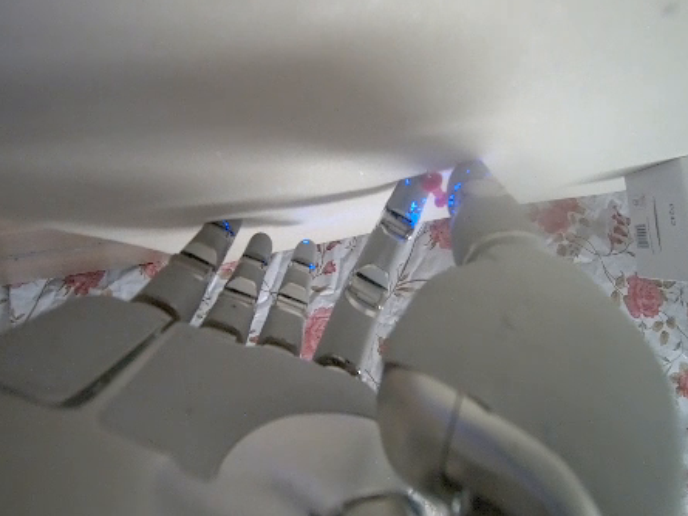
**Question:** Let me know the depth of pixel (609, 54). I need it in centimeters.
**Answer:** Somewhere near 7.6 cm.

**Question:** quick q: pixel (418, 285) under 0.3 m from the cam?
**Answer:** no

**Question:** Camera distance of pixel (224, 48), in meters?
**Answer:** Pixel (224, 48) sits about 0.050 m away.

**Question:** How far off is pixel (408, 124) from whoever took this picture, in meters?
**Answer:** About 0.090 m from the camera.

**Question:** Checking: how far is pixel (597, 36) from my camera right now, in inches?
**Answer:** Looks like 2.7 in.

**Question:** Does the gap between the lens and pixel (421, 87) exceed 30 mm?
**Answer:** yes

